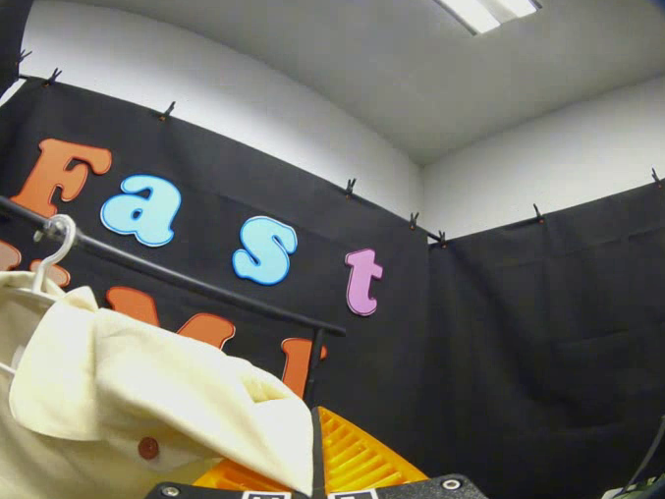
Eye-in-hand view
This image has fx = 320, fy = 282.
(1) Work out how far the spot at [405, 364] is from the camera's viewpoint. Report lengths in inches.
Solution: 46.2
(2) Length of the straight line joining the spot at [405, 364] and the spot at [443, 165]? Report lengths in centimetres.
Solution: 193.9
